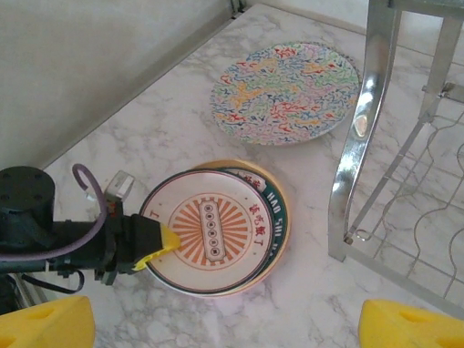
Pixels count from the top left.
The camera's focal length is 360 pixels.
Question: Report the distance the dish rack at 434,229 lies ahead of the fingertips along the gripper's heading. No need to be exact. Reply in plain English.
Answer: Moving straight along its axis, the tool tip reaches the level of the dish rack at 434,229 after 31 cm.

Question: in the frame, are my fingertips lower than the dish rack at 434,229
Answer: Yes.

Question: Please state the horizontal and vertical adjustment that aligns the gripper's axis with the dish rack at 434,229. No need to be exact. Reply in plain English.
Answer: In the gripper's frame, pointing the fingers straight at the dish rack at 434,229 calls for a shift of 26 cm right and 17 cm down.

